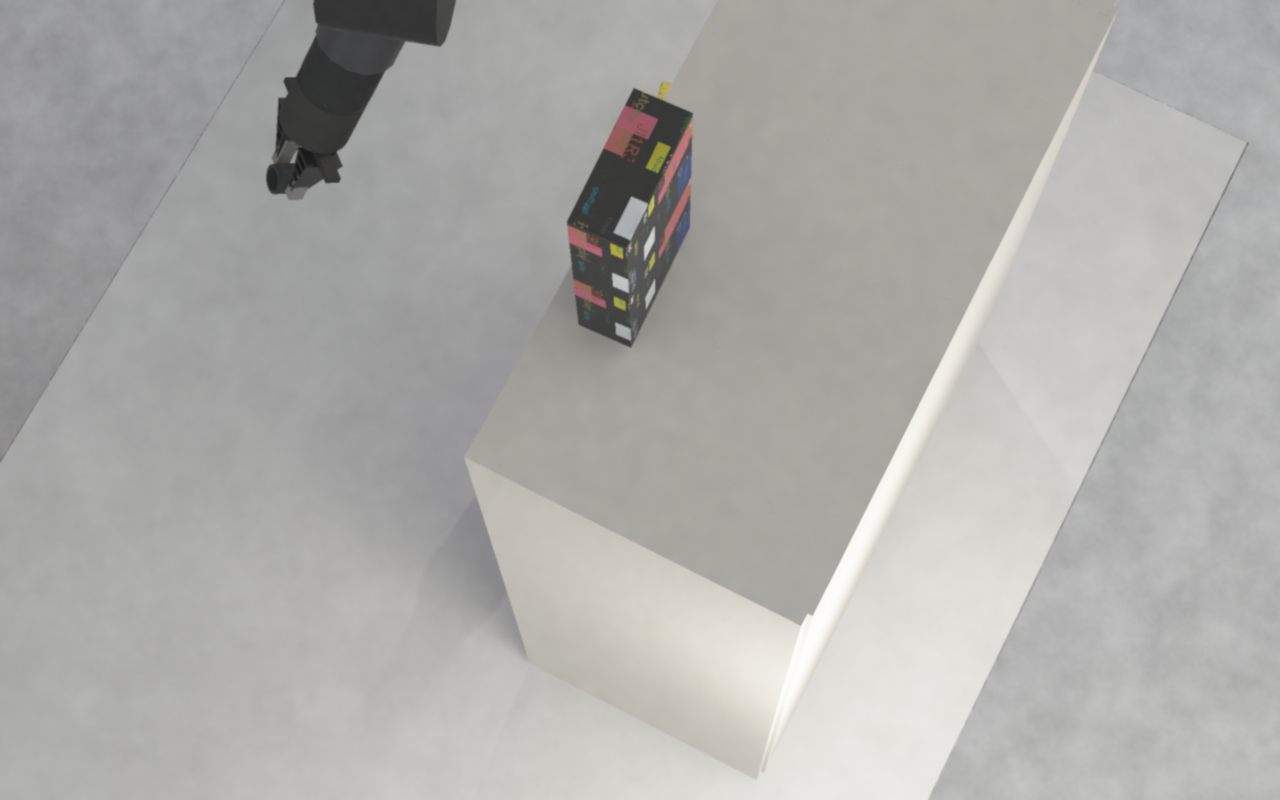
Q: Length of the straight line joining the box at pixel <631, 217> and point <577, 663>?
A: 0.79 m
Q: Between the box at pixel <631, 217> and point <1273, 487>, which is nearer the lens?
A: the box at pixel <631, 217>
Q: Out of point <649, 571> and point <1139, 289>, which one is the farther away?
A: point <1139, 289>
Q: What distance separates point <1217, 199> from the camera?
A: 2.30 m
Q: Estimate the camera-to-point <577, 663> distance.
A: 2.03 m
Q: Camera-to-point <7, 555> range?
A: 2.22 m
